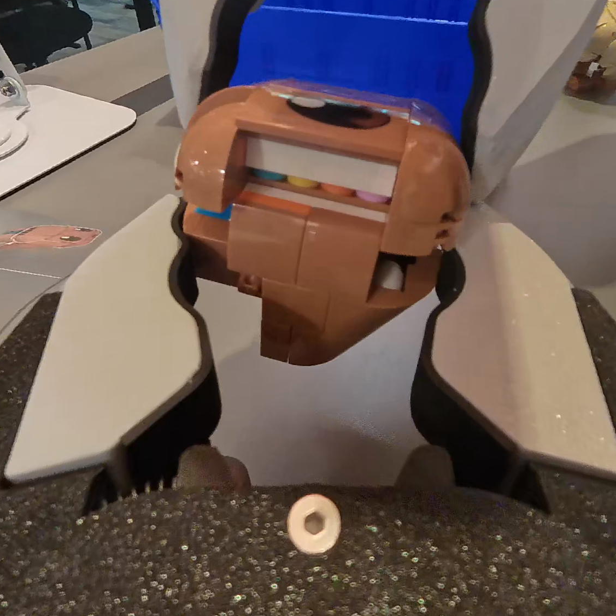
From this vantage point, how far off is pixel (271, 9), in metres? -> Around 0.281 metres.
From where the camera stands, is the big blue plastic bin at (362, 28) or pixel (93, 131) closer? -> The big blue plastic bin at (362, 28).
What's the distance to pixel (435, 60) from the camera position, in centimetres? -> Around 28.4 centimetres.
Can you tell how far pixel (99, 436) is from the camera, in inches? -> Around 2.7 inches.
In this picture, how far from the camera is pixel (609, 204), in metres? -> Around 0.298 metres.
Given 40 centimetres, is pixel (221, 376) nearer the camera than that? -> Yes.
